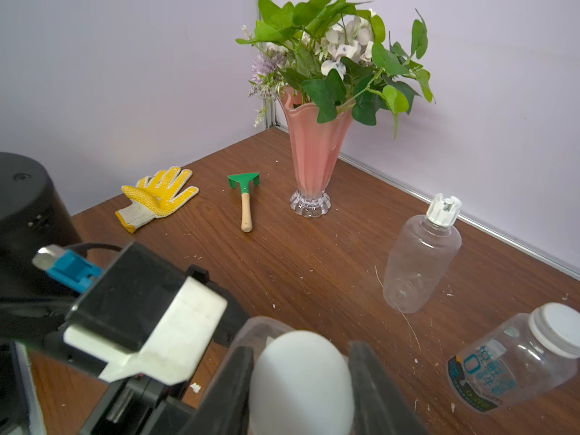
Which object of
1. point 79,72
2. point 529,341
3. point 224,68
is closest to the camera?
point 529,341

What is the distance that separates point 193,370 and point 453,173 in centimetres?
60.2

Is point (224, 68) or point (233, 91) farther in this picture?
point (233, 91)

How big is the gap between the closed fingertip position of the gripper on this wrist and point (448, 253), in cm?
29.1

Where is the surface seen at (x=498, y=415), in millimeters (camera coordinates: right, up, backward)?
(260, -231, -302)

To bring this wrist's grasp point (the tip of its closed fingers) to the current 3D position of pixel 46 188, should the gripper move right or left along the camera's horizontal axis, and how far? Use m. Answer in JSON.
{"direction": "left", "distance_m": 0.151}

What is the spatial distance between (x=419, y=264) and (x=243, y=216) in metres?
0.33

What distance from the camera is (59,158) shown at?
0.52 meters

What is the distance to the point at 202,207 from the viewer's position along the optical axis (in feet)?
1.82

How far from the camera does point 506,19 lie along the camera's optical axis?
0.38 metres

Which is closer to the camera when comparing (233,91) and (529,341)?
(529,341)

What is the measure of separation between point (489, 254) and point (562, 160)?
18.4 centimetres

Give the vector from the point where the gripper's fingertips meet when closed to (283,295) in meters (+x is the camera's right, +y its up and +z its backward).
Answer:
(-0.011, -0.071, -0.314)

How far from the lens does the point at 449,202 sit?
0.969 feet

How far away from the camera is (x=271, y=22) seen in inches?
12.80

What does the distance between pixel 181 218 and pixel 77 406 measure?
315 mm

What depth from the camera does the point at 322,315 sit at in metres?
0.39

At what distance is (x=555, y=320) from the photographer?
21.8 cm

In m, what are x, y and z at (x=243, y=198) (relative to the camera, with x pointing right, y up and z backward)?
(-0.103, 0.038, -0.540)

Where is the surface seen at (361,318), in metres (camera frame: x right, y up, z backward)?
(0.114, -0.149, -0.386)

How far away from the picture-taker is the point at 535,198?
0.44 meters

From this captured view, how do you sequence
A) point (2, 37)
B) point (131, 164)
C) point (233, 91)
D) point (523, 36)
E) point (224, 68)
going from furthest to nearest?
point (233, 91) > point (224, 68) > point (131, 164) > point (2, 37) > point (523, 36)

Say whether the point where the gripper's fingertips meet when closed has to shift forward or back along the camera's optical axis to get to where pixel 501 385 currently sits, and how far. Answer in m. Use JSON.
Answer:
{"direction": "forward", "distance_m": 0.153}

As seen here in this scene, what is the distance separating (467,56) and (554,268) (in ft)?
1.33

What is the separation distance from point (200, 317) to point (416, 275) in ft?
1.05

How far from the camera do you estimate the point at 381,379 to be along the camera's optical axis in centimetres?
7.3

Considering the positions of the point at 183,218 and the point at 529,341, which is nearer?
the point at 529,341
